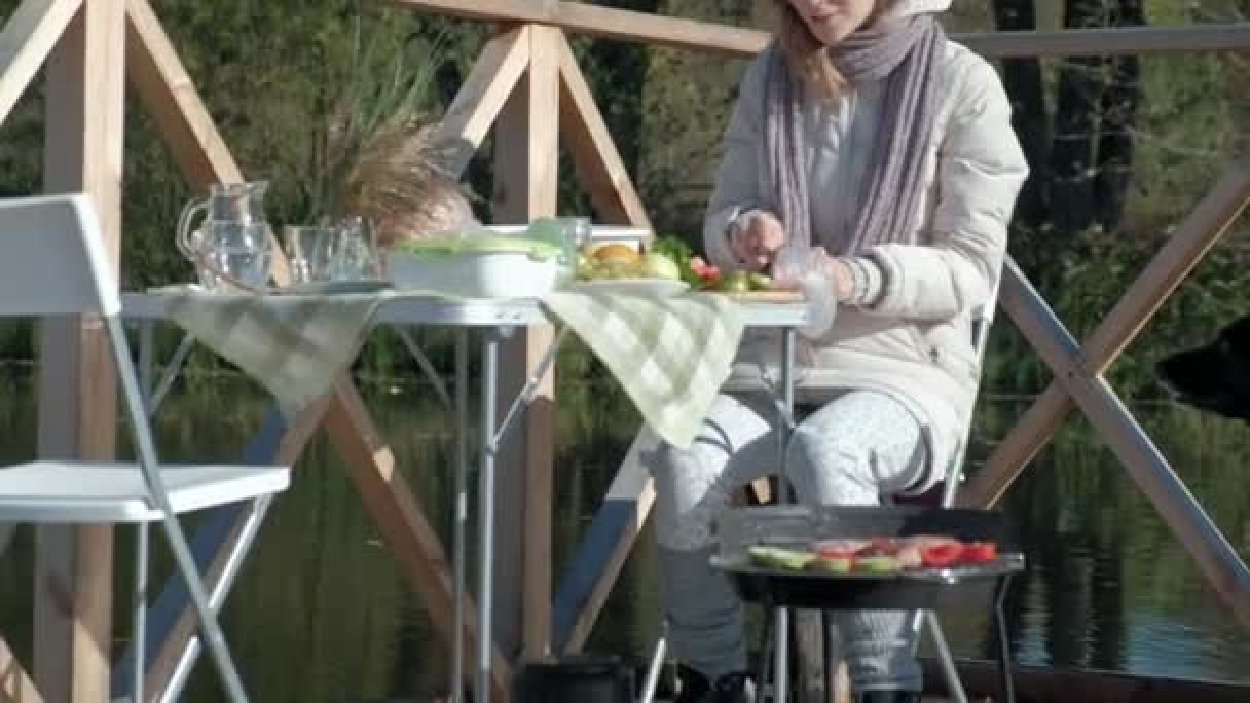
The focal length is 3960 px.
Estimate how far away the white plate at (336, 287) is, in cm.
474.7
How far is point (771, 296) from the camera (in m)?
4.860
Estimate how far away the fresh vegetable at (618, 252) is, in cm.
499.1
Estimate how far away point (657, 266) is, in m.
4.894
